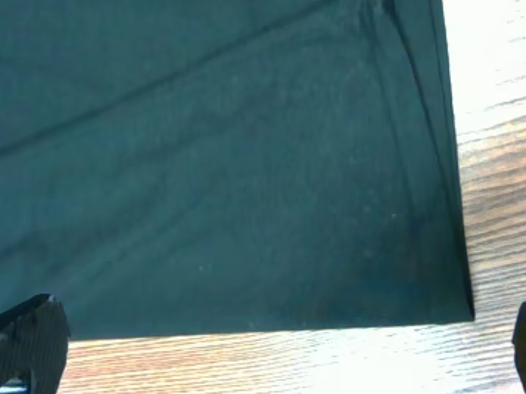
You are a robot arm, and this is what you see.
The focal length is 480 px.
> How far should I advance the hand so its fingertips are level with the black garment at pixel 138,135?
19 cm.
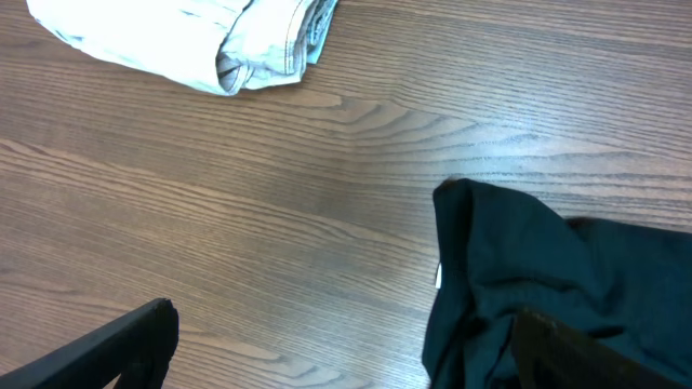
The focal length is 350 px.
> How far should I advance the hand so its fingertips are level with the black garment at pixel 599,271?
17 cm.
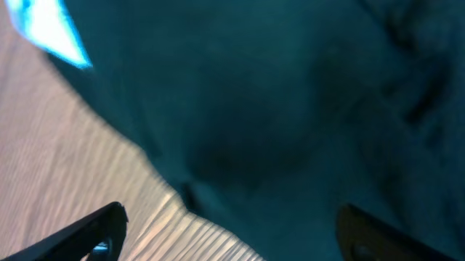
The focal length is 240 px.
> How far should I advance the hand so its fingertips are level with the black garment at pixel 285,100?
7 cm.
